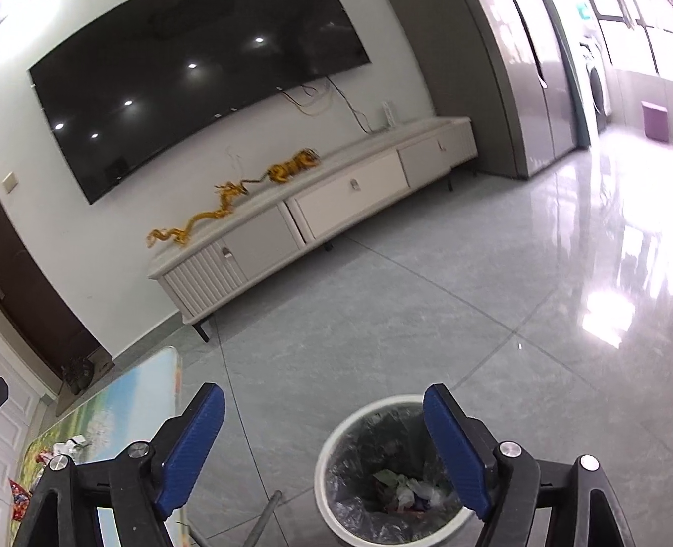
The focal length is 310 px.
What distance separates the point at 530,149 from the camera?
4.461 ft

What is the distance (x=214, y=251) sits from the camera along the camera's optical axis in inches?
46.04

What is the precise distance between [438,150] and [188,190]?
4.190 ft

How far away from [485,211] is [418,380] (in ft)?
3.179

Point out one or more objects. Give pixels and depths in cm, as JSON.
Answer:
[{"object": "white lined trash bin", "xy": [329, 459], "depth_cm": 40.7}, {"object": "grey tiled floor", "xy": [479, 319], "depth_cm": 86.0}]

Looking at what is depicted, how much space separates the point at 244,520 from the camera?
56.0 centimetres

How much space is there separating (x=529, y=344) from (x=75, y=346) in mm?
2774

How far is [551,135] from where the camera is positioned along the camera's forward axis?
141.8cm

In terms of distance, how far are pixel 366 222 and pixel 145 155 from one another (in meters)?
1.173

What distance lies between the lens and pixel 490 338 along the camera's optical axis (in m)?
0.787

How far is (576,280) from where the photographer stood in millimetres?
811

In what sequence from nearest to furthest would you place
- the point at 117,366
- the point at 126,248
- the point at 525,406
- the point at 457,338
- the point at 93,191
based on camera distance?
the point at 525,406 → the point at 457,338 → the point at 93,191 → the point at 126,248 → the point at 117,366

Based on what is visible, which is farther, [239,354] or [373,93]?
[373,93]

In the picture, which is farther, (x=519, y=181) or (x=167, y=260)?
(x=519, y=181)

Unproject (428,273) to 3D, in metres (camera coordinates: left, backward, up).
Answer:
(-0.348, -1.125, 0.005)

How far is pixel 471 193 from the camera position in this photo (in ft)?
5.036

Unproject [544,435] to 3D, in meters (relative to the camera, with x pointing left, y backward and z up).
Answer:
(-0.479, -0.502, -0.346)

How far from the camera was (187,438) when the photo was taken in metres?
0.076
